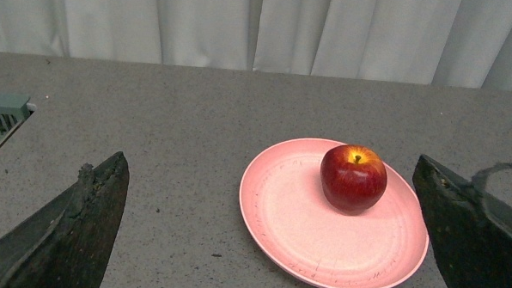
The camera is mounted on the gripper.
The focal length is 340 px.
Suppose the plate @ 366,252 gets nudged to the right in the picture; would it end up more centred?
no
Which direction, right or left, do you sweep the apple to get it closer to the gripper, as the camera sees it?
left
If the gripper must avoid moving toward the apple, should it shift right or left in the camera image?
left
